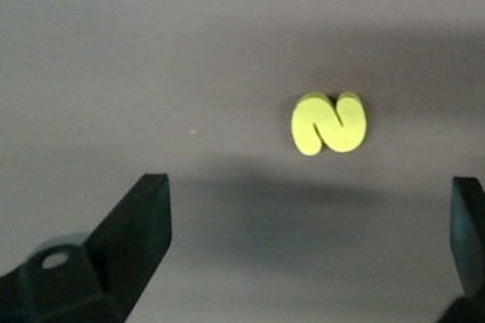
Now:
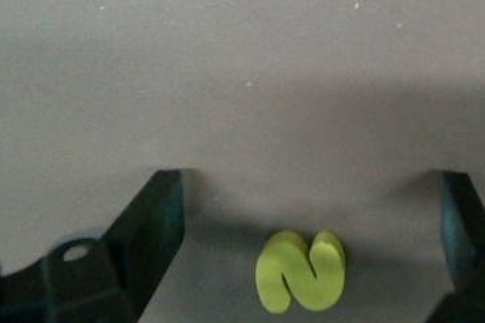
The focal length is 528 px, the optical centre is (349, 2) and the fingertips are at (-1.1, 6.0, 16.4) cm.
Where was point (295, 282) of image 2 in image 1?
[325, 130]
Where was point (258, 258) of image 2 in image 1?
[293, 112]
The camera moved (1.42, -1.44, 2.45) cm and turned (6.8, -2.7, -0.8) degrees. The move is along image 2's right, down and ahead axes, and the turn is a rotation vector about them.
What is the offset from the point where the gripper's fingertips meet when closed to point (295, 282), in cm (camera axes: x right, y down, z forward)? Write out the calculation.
In image 1: (325, 130)
Lens distortion: small
With the camera's turn undone = (325, 130) rotated by (-6.8, 2.7, 0.8) degrees = (347, 198)
Disparity in y = 198 − 282 = -84 px
Pixels from centre = 198 − 2 = 196 px
Depth = (focal length × move down − pixels from centre × move ahead) / disparity = (528 × (-1.44) − 196 × 2.45) / (-84) = (-760.32 − 480.2) / (-84) = -1240.52 / (-84) = 14.8 cm
Right of the camera ≈ -1.5 cm
Down from the camera ≈ 8.0 cm
Offset = (right, down, depth) − fingertips = (-1.5, 8.0, 14.8) − (-1.1, 6.0, 16.4) = (-0.4, 2.0, -1.6) cm
Between the fingers? maybe
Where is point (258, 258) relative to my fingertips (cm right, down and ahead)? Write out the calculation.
In image 1: (293, 112)
Lens distortion: small
With the camera's turn undone = (293, 112) rotated by (-6.8, 2.7, 0.8) degrees = (315, 178)
Disparity in y = 178 − 258 = -80 px
Pixels from centre = 178 − 2 = 176 px
Depth = (focal length × move down − pixels from centre × move ahead) / disparity = (528 × (-1.44) − 176 × 2.45) / (-80) = (-760.32 − 431.2) / (-80) = -1191.52 / (-80) = 14.9 cm
Right of the camera = (x − centre x) × depth / focal length = (258 − 349) × 14.9 / 528 = -2.6 cm
Down from the camera = (y − centre y) × depth / focal length = (258 − 2) × 14.9 / 528 = 7.2 cm
Offset = (right, down, depth) − fingertips = (-2.6, 7.2, 14.9) − (-1.1, 6.0, 16.4) = (-1.5, 1.2, -1.5) cm
Between the fingers? maybe
